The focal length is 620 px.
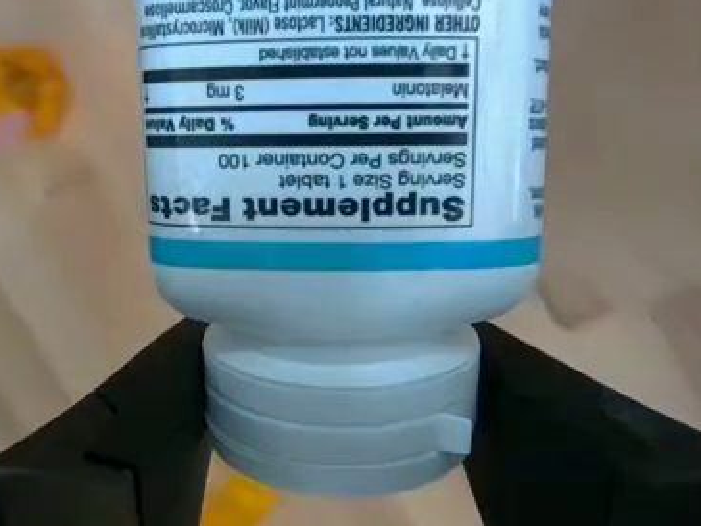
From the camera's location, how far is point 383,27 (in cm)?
6.8

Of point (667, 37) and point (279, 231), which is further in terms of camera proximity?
point (667, 37)

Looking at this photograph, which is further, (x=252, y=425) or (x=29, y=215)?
(x=29, y=215)

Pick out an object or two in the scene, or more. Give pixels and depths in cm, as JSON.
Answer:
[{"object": "white bottle", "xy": [337, 91], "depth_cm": 6.9}]

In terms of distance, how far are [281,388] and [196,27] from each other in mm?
44

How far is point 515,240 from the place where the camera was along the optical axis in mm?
77

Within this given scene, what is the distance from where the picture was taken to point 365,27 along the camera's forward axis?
6.8 cm

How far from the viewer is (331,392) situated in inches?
3.00

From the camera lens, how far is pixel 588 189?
191mm

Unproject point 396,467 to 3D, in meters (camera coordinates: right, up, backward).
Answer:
(0.006, -0.026, -0.080)

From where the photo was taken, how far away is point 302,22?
67 mm

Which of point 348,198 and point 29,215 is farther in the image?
point 29,215

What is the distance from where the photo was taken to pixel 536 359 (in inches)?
3.54

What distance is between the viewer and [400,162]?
0.232ft

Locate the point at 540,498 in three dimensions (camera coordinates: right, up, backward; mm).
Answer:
(23, -28, -79)

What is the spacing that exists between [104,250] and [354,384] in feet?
0.707

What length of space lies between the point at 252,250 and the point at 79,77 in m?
0.209

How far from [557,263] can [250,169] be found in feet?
0.491
